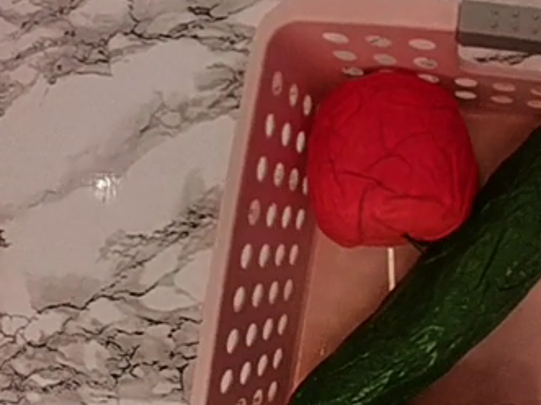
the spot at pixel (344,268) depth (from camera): 246mm
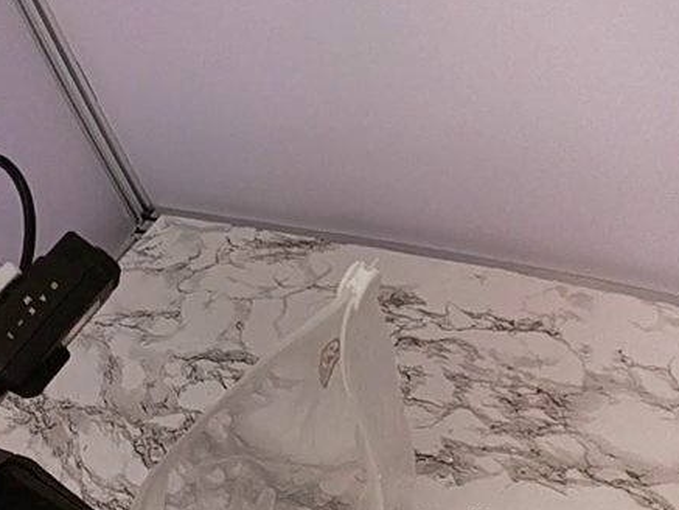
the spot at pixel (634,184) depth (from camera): 447mm
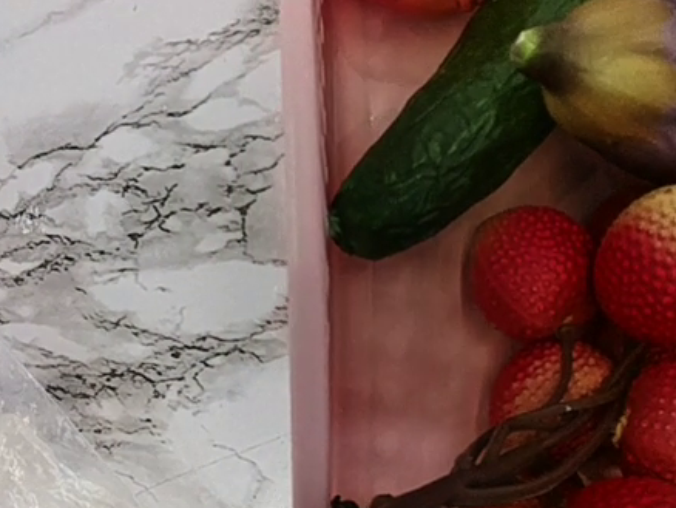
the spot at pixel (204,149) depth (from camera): 184mm
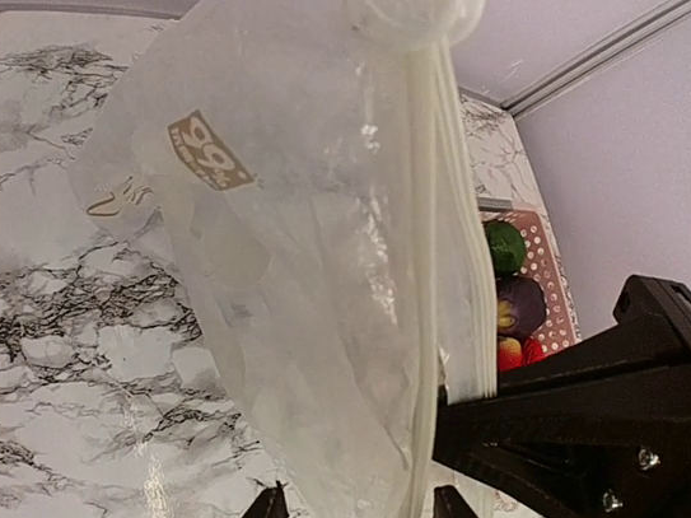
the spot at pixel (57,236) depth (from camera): 274mm
